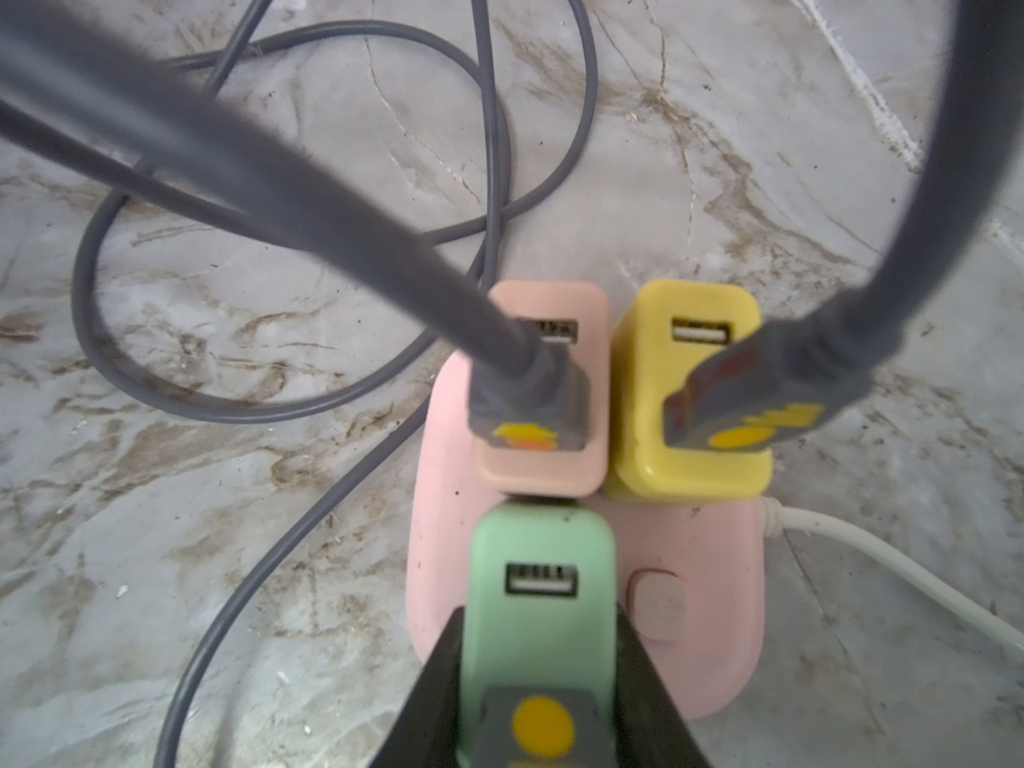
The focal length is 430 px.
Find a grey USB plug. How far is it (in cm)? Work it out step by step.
Location: (542, 728)
Endpoints: (478, 727), (607, 727)
Span in pixels = 607 − 478 = 129 px
Physical span ≈ 1.9 cm
Depth = focal length × physical span / span in pixels = 430 × 1.9 / 129 = 6.3 cm
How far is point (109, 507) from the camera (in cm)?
14.8
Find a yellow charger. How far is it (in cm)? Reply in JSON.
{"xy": [690, 297], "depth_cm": 8.2}
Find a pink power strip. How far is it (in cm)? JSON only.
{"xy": [695, 564], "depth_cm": 10.4}
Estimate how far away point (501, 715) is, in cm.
6.4
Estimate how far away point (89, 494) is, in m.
0.149
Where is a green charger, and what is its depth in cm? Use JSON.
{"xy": [542, 537], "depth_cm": 7.3}
